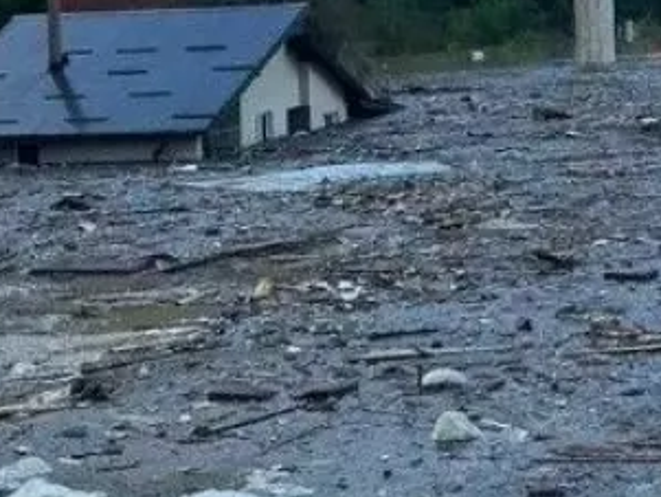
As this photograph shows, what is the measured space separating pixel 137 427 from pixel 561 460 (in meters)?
2.65

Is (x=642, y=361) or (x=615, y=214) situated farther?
(x=615, y=214)

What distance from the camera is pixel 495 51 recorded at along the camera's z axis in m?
52.1

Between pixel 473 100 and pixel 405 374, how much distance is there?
954 inches

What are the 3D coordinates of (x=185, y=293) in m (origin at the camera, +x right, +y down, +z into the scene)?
(-1.12, 0.35, 17.29)

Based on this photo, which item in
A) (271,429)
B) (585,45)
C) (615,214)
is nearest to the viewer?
(271,429)

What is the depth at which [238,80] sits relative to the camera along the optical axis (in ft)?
95.7

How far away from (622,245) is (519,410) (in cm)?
668

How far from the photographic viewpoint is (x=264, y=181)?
82.9 feet

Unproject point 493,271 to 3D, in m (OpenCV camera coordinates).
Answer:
(1.28, 0.19, 17.15)

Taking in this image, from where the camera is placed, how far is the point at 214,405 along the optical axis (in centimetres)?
1255

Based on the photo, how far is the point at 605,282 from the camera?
16.3m

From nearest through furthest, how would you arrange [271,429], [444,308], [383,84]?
1. [271,429]
2. [444,308]
3. [383,84]

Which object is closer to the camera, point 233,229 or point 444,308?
point 444,308

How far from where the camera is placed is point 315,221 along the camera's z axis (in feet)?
69.9

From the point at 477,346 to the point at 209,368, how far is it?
169 centimetres

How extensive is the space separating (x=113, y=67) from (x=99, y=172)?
2886 mm

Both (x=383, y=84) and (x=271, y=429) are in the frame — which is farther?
(x=383, y=84)

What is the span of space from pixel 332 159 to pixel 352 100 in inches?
263

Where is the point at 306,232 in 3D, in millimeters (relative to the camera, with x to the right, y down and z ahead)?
(-221, -156, 20436)

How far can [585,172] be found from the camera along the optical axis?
24.3 meters

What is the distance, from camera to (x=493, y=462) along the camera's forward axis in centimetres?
1064

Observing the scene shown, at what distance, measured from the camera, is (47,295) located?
17925 millimetres
